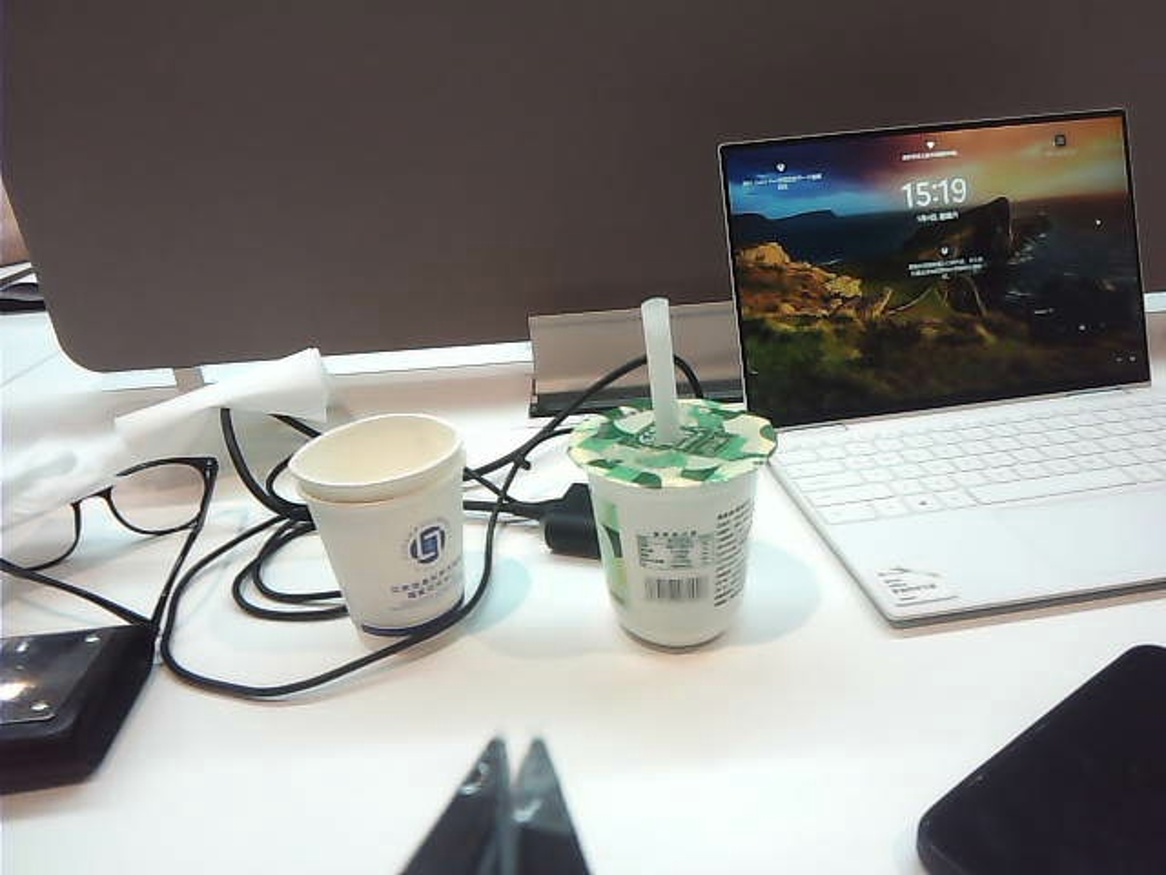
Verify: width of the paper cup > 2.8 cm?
yes
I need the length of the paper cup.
9.9 cm
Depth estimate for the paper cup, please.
35.2 cm
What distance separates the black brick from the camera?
33.7 cm
